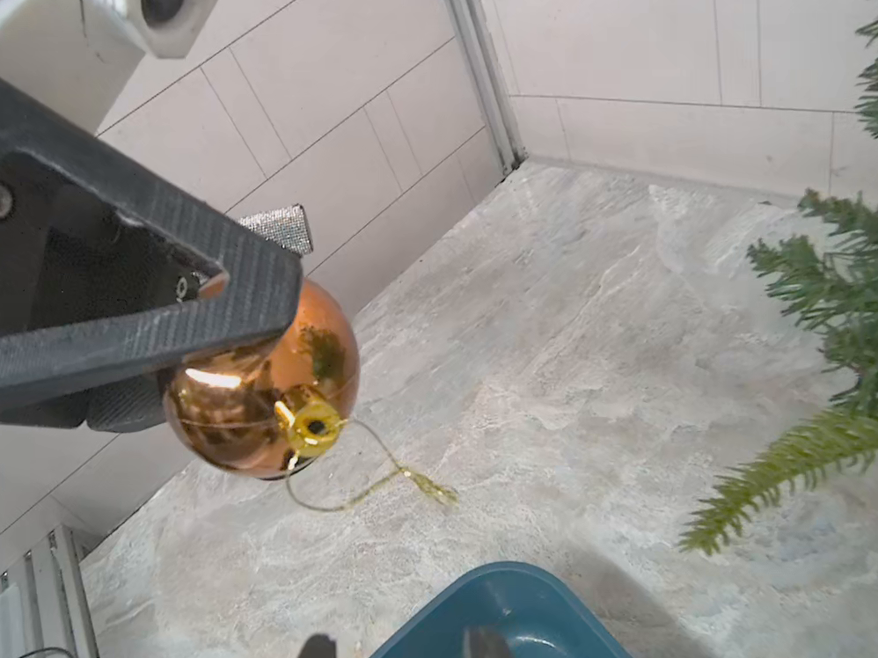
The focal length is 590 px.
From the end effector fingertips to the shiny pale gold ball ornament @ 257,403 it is 60 millimeters.
